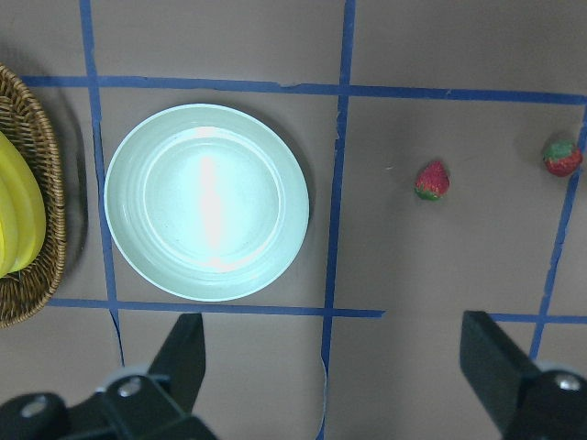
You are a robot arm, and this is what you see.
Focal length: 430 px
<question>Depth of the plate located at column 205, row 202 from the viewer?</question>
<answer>About 430 mm.</answer>
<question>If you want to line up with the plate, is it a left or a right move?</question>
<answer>The answer is left.</answer>
